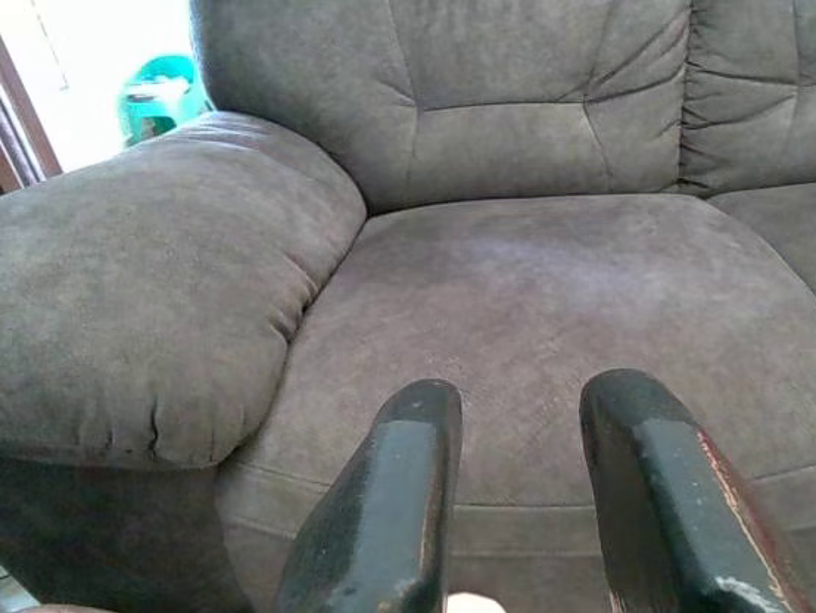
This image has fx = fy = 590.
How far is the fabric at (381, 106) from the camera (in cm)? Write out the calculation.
Real span ≈ 62.0 cm
Edge pixels: (221, 106), (679, 106)
Span in pixels = 679 - 221 = 458 px
Depth = focal length * real span / span in pixels = 590 * 62.0 / 458 = 79.9 cm
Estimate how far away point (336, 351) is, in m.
0.487
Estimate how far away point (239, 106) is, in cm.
79.0
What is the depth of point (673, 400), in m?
0.086
